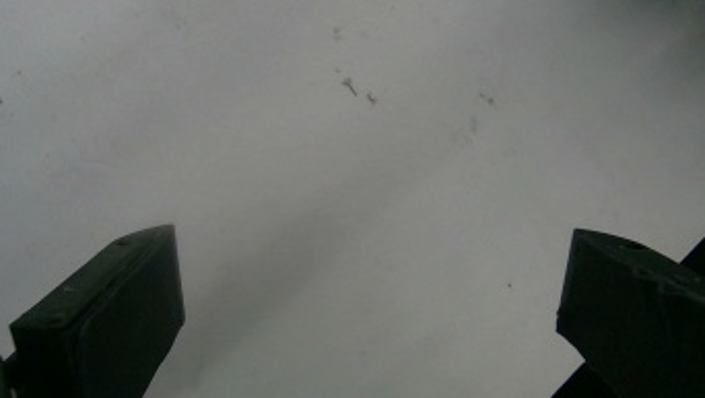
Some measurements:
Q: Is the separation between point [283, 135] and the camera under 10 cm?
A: No
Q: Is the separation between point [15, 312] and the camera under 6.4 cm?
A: No
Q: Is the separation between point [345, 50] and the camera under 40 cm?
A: Yes
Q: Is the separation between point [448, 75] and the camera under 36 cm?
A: Yes
